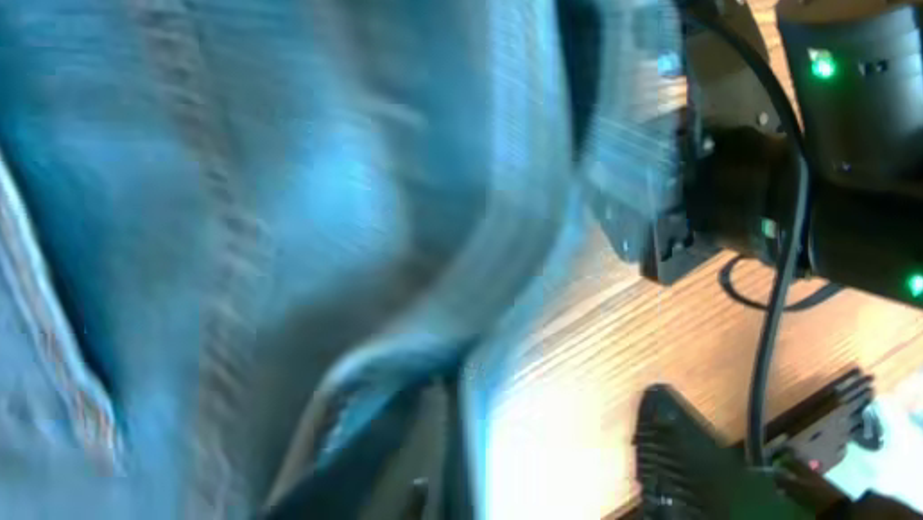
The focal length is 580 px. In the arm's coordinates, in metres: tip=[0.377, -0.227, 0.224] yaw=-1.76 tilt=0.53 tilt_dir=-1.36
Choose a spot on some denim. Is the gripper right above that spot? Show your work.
Denim: at (301, 115)
Going straight down, the gripper lands at: (328, 164)
Offset right in the picture ~ -0.010 m
Offset up in the picture ~ 0.024 m
Picture right, in the arm's axes = (cos(yaw), sin(yaw)) = (cos(-1.76), sin(-1.76)) = (-0.188, -0.982)
Picture up, in the arm's axes = (-sin(yaw), cos(yaw)) = (0.982, -0.188)
Move = offset right * picture right + offset up * picture up = -0.010 * (-0.188, -0.982) + 0.024 * (0.982, -0.188) = (0.025, 0.005) m
Goal = tip + move = (0.377, -0.227) + (0.025, 0.005) = (0.402, -0.222) m
Length of the move = sqrt(0.025**2 + 0.005**2) = 0.025 m
Lined up (within 0.02 m)? 0.025 >= 0.02, so no
